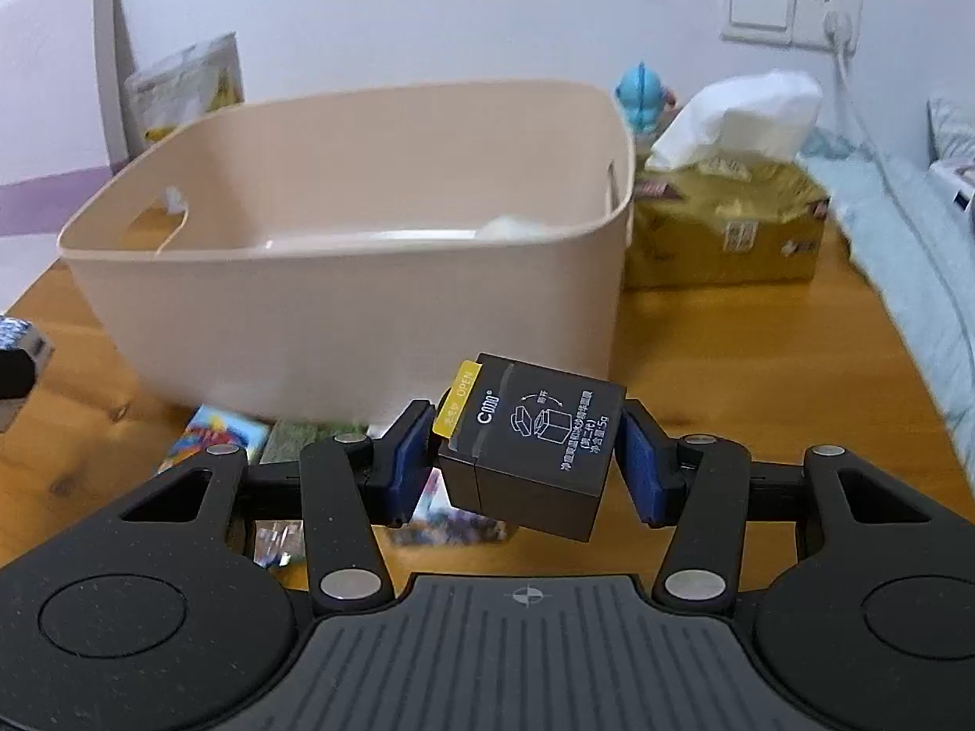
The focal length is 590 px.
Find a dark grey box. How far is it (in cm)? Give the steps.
Pixel: (532, 446)
Opposite edges: (452, 426), (610, 465)
Span in pixels = sqrt((610 - 452)^2 + (465 - 426)^2) = 163 px
Actual span ≈ 3.4 cm
Distance from the camera = focal length * actual span / span in pixels = 590 * 3.4 / 163 = 12.3 cm
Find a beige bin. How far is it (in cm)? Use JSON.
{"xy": [345, 294], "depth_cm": 20.9}
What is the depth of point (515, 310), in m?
0.215
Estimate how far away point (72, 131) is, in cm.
61.3
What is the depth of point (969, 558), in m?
0.051
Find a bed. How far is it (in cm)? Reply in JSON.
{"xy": [961, 262], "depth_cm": 35.2}
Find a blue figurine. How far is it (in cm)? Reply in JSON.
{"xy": [641, 101], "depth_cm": 55.6}
